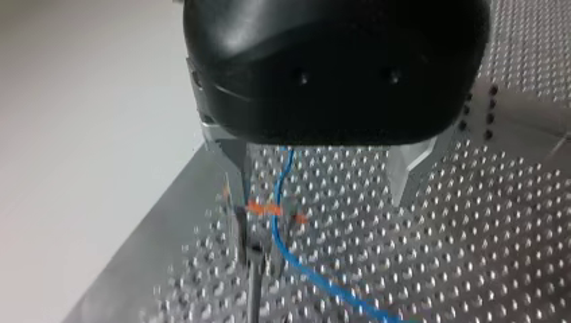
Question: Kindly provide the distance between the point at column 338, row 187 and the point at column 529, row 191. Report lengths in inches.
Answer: 8.0

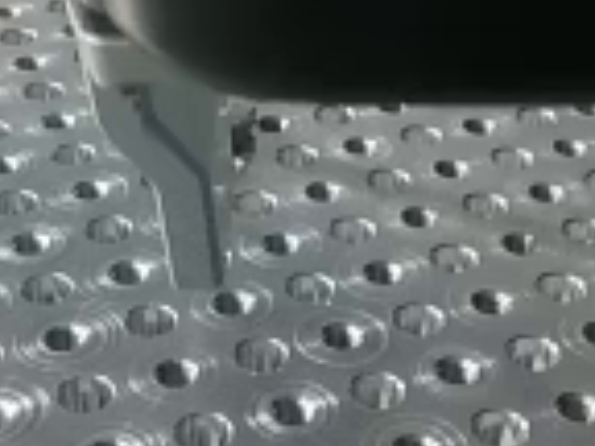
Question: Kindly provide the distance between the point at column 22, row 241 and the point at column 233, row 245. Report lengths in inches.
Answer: 1.5

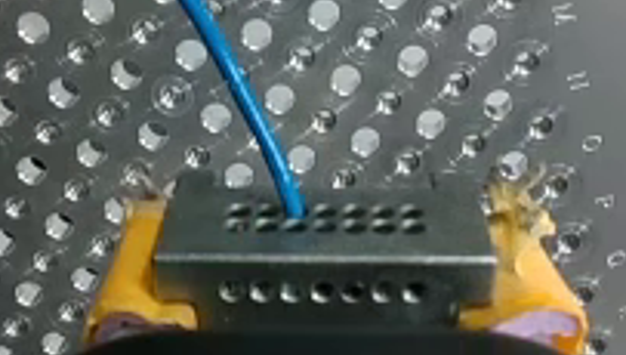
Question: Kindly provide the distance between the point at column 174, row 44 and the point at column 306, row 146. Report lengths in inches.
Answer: 1.9

